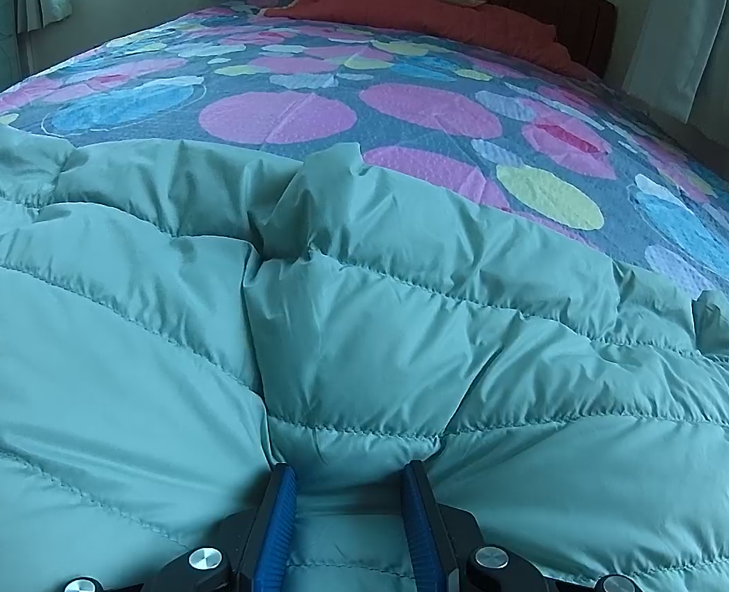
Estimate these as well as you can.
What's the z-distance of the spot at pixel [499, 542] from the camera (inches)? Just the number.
3.6
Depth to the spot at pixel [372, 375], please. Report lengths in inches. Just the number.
4.7
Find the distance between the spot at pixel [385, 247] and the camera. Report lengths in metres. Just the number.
0.137
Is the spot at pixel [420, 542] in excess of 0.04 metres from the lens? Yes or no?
Yes
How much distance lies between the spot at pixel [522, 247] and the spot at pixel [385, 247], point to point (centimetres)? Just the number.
6.0
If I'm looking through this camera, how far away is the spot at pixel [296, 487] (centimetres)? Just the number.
11.3
